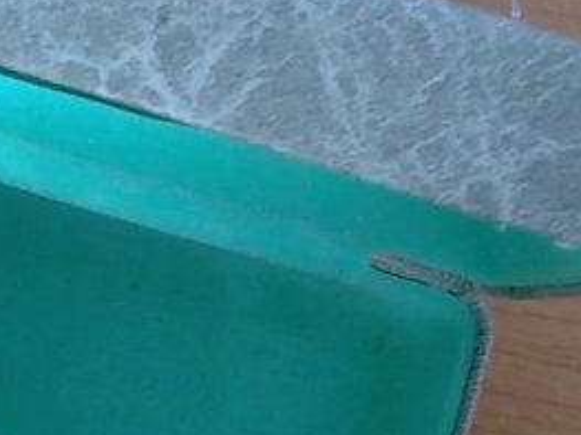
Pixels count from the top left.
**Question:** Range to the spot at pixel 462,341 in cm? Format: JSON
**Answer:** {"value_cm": 13.9}

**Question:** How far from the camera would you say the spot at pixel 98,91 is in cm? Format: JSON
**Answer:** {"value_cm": 7.7}

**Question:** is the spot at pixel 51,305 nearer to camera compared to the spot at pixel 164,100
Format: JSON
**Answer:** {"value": false}

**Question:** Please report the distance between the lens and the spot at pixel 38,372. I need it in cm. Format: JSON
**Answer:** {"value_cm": 14.7}

